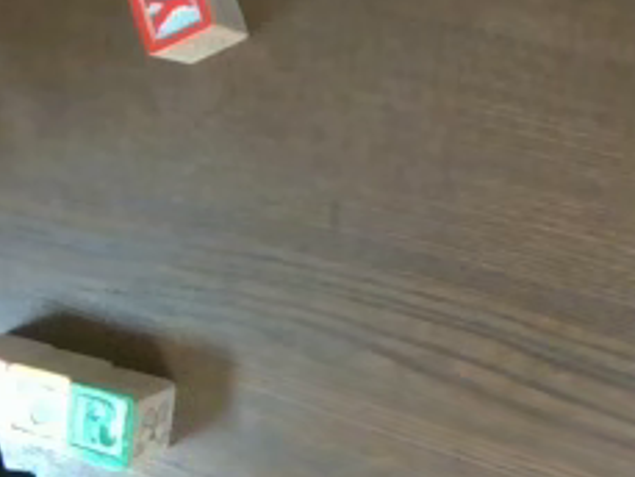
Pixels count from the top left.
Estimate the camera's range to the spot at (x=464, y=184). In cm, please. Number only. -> 34.0
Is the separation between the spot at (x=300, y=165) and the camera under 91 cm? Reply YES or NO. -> YES.
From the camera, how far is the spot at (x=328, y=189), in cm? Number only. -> 36.2
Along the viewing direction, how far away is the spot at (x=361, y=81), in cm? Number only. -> 35.3
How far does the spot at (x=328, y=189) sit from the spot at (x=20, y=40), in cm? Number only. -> 16.0
